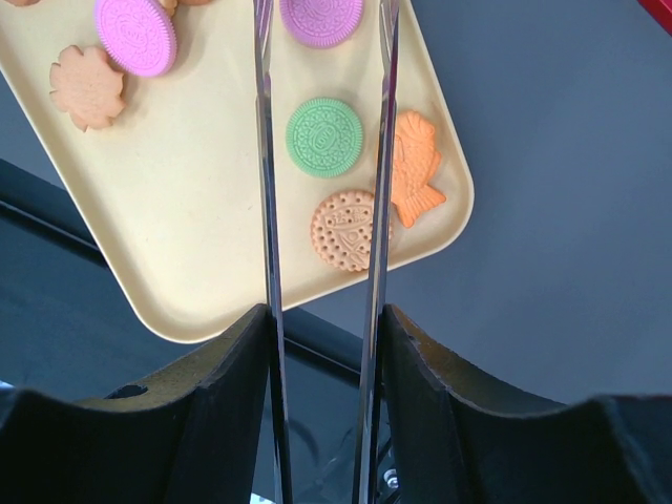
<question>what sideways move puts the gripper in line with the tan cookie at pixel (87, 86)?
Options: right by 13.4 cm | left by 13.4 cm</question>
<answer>left by 13.4 cm</answer>
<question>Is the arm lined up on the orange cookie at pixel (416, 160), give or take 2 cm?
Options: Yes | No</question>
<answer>No</answer>
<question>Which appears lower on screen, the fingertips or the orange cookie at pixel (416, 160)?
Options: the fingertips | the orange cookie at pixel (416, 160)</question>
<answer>the fingertips</answer>
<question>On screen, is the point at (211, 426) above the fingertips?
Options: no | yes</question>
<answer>no</answer>
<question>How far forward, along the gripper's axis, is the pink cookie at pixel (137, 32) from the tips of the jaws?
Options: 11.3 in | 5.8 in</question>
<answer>5.8 in</answer>
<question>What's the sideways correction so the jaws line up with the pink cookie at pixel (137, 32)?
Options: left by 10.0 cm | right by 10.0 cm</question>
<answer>left by 10.0 cm</answer>
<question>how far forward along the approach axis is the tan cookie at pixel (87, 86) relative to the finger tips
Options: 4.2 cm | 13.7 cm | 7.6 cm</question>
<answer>13.7 cm</answer>
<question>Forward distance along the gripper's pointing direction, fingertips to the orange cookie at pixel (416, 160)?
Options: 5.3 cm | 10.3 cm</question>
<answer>10.3 cm</answer>
